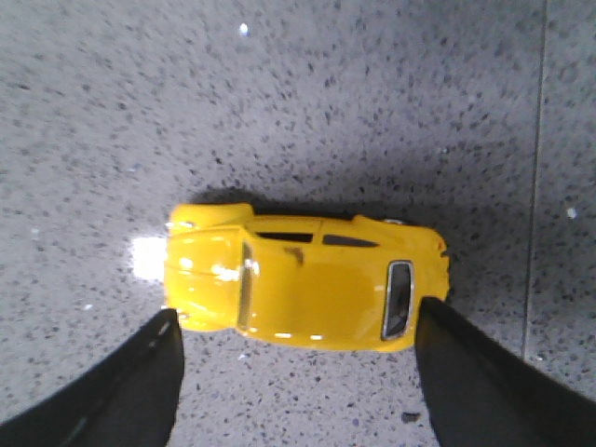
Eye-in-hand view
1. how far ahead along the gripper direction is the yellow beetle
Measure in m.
0.03
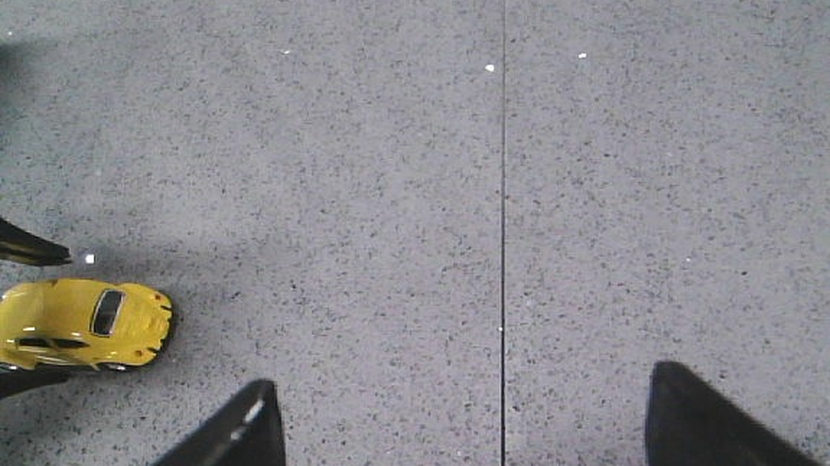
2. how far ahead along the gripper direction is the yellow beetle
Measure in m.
0.23
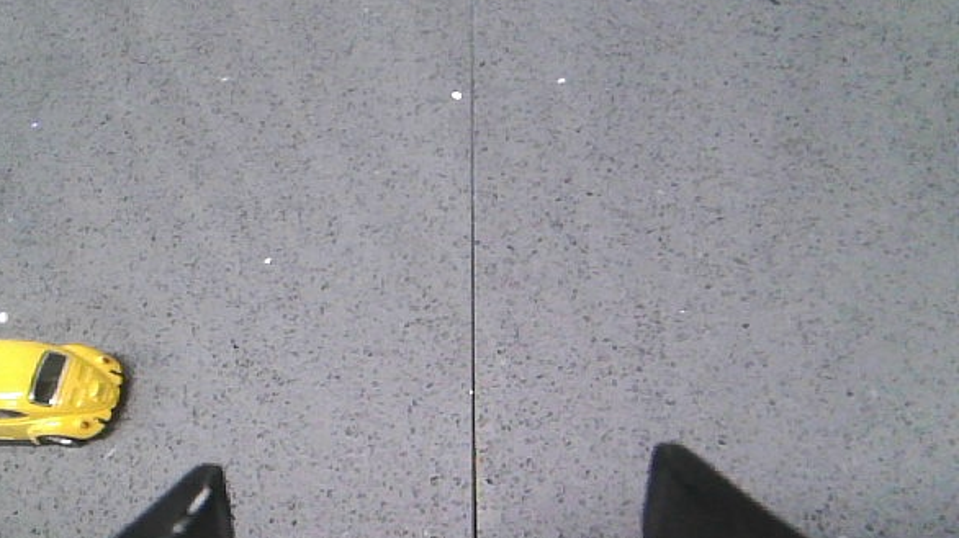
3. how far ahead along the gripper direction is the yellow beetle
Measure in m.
0.23
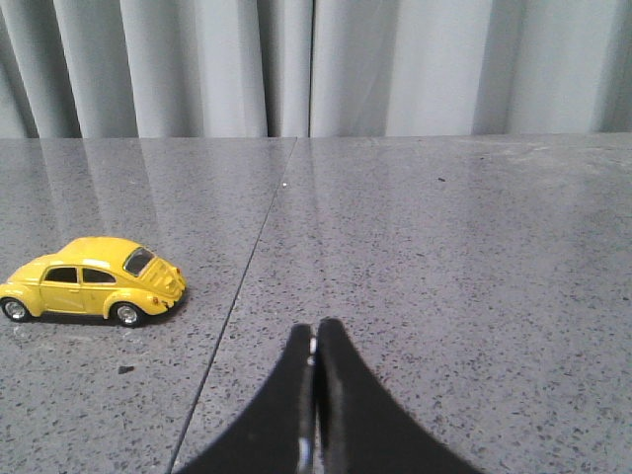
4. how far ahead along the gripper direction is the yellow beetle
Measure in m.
0.15
